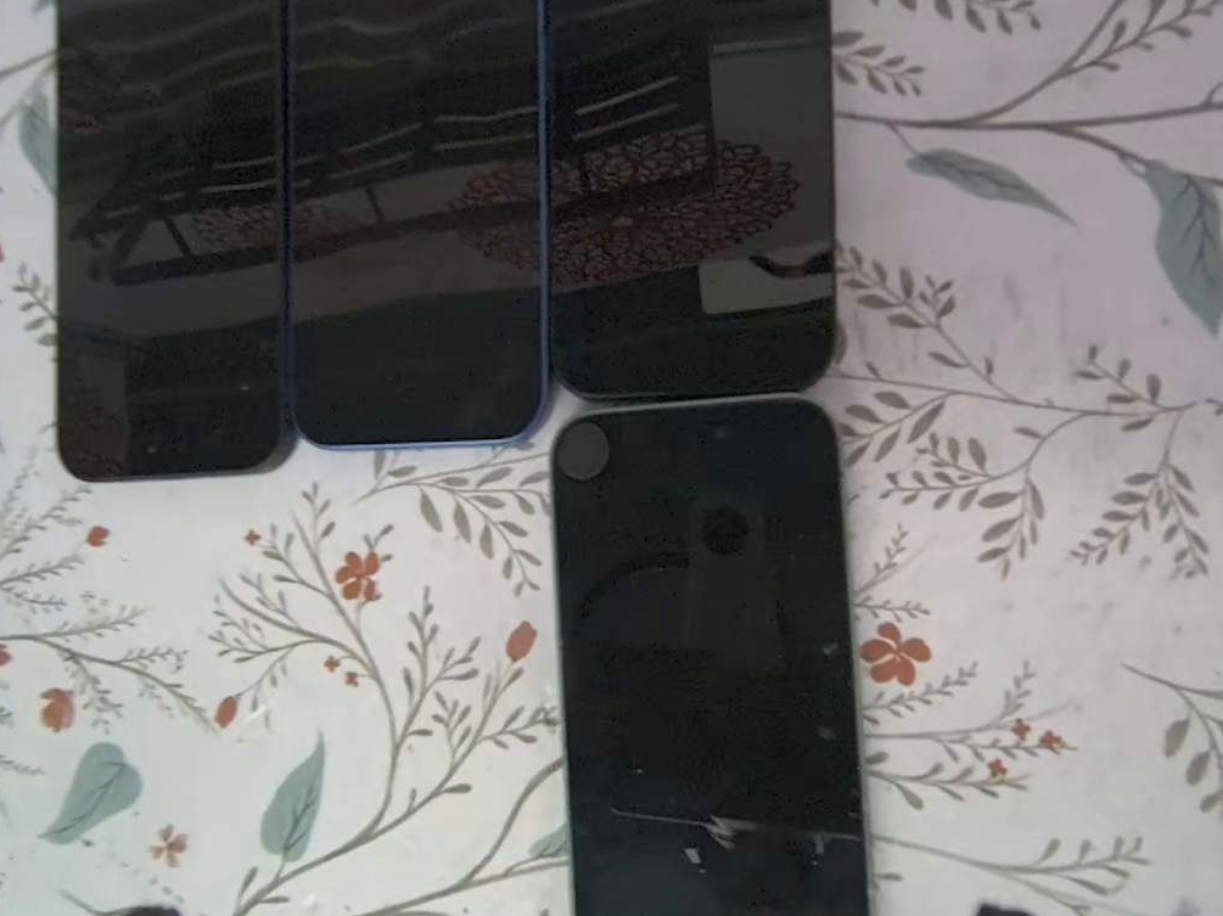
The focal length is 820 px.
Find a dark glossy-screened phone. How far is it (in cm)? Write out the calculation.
Pixel: (691, 17)
Endpoints: (552, 91), (831, 89)
Size in pixels = sqrt((831 - 552)^2 + (91 - 89)^2) = 279 px
Real size: about 7.1 cm
Distance from the camera = focal length * real size / size in pixels = 820 * 7.1 / 279 = 20.9 cm
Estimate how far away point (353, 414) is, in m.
0.221
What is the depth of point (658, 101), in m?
0.212
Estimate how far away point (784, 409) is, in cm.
20.0
